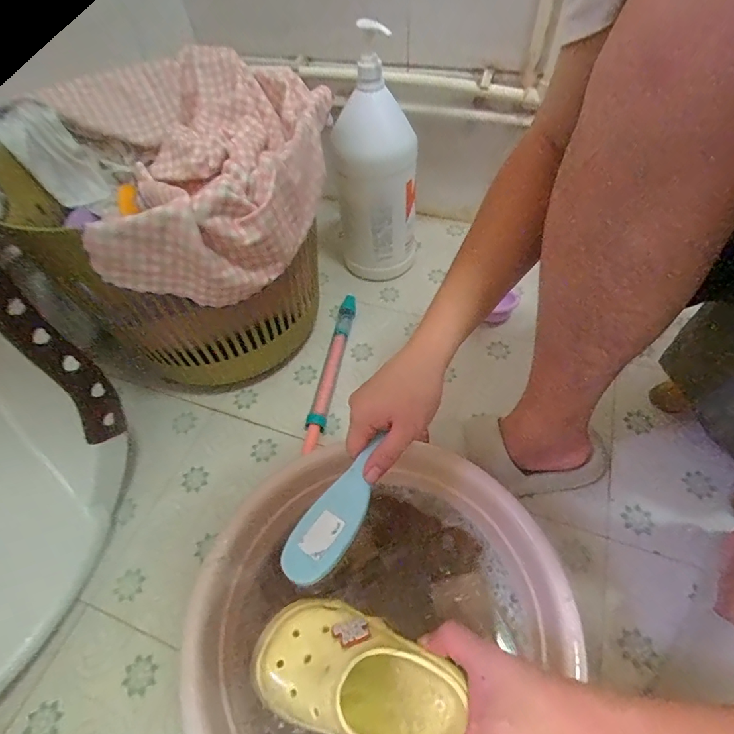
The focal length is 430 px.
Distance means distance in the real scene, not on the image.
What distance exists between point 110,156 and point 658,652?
95.4 centimetres

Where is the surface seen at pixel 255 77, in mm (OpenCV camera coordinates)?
(-159, -412, 610)

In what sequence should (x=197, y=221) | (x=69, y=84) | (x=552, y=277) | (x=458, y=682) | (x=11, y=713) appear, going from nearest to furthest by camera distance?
(x=458, y=682) → (x=552, y=277) → (x=197, y=221) → (x=11, y=713) → (x=69, y=84)

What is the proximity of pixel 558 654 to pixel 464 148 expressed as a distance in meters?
0.79

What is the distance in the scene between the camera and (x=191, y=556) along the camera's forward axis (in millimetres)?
571

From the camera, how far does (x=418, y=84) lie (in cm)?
70.4

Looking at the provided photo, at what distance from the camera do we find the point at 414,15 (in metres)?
0.69

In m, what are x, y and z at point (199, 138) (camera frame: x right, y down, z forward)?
(-0.223, -0.305, 0.572)

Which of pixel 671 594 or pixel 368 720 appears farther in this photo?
pixel 671 594

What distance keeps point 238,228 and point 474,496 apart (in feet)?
1.25

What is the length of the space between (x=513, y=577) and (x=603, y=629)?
0.15 m

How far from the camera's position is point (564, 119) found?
344 mm

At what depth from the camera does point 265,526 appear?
1.562 ft

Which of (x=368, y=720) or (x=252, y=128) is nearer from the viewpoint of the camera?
(x=368, y=720)

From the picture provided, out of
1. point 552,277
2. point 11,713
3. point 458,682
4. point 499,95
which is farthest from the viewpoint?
point 499,95

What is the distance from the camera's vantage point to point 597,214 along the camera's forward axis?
287 mm

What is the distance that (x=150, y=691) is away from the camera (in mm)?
486

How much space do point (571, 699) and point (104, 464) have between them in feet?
1.81

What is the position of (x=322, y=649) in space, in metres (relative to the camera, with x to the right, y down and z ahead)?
(-0.033, 0.208, 0.315)

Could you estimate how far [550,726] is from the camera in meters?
0.26

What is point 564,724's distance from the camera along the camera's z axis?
10.15 inches

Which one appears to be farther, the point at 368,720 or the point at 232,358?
the point at 232,358

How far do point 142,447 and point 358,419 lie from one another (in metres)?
0.44
